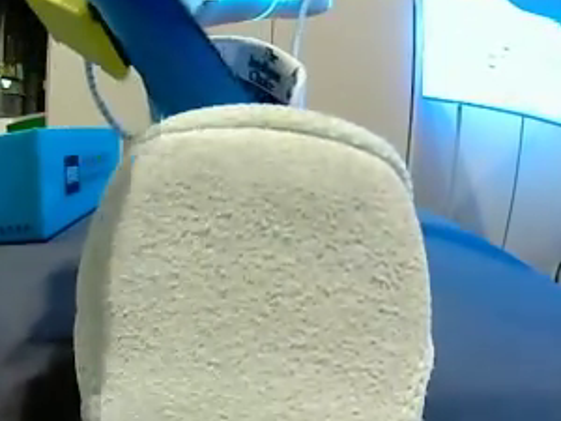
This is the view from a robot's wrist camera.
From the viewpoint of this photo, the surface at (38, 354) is 19.1 cm away.
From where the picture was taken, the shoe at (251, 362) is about 6.0 cm away.
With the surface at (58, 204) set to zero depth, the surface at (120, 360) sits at -40.7 cm.
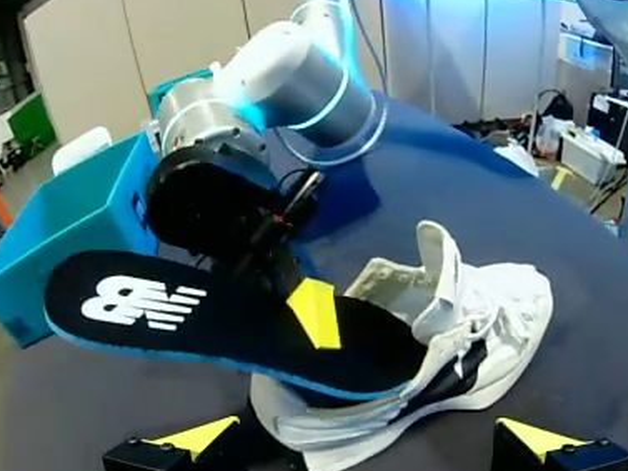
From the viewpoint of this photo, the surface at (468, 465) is 21.3 cm away.
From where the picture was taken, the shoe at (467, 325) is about 21.2 cm away.
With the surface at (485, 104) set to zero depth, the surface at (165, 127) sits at -204.3 cm.
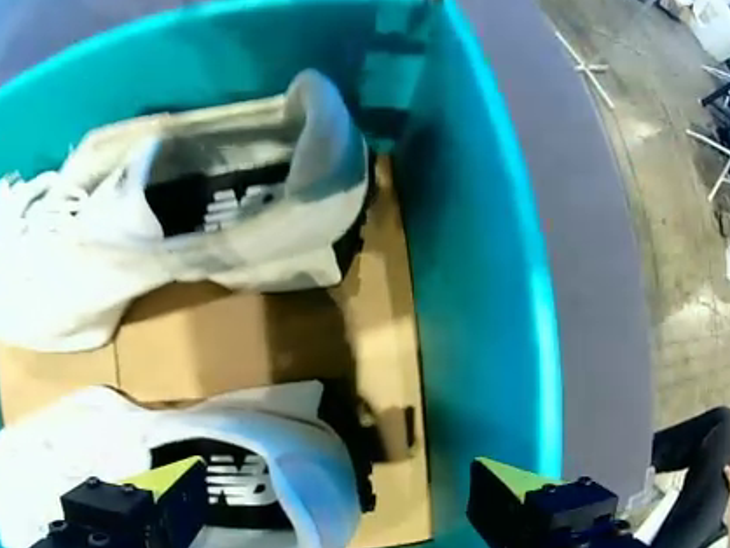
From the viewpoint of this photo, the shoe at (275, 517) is 15.9 cm away.
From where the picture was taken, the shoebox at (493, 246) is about 13.1 cm away.
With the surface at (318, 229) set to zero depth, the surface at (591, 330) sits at 9.3 cm.
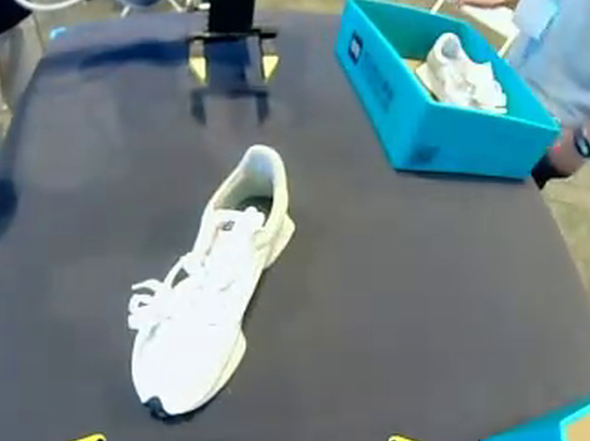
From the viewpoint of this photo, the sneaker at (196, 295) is 35.4 cm away.
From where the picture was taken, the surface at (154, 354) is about 32.5 cm away.
